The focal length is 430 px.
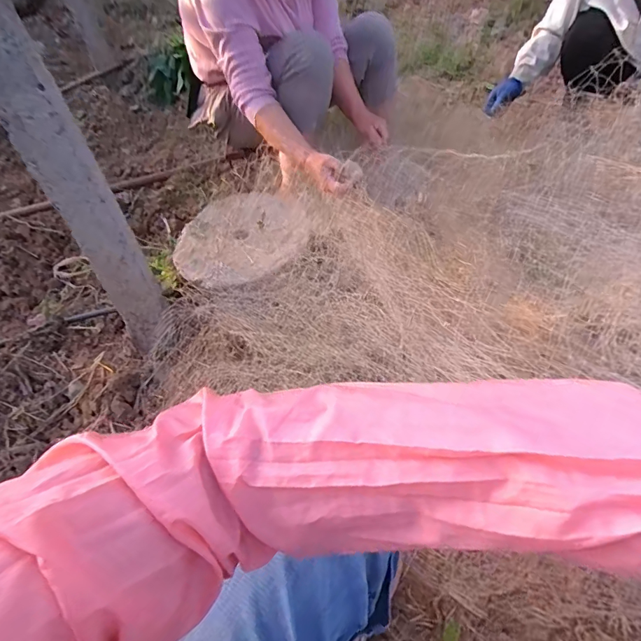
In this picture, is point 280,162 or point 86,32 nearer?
point 280,162

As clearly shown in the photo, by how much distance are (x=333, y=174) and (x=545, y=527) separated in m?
0.846

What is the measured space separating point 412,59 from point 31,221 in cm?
207.2

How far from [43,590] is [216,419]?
0.092 meters

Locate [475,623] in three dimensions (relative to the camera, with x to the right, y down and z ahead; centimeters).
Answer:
(23.7, 46.2, 64.9)

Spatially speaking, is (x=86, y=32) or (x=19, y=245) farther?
(x=86, y=32)

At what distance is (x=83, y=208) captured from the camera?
32.17 inches

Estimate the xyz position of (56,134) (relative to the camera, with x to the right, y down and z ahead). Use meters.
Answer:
(-0.441, -0.311, 0.710)

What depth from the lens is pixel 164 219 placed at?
1420 millimetres

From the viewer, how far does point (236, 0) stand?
0.939m

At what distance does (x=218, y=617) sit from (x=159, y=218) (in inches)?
53.69

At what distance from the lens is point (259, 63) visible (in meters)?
1.000

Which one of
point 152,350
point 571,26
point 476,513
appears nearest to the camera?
point 476,513

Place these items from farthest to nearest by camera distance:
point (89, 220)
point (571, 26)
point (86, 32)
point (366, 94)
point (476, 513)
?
point (86, 32) > point (571, 26) > point (366, 94) > point (89, 220) > point (476, 513)

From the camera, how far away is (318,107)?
1048mm

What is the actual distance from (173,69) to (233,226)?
4.359ft

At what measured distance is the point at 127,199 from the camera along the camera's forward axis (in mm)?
1528

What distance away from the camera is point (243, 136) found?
1257 mm

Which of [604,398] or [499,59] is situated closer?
[604,398]

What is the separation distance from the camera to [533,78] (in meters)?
1.505

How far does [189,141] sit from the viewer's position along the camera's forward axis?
172.1 cm

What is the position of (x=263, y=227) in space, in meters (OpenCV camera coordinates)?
(-0.143, -0.233, 1.070)

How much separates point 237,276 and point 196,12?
1.946 feet
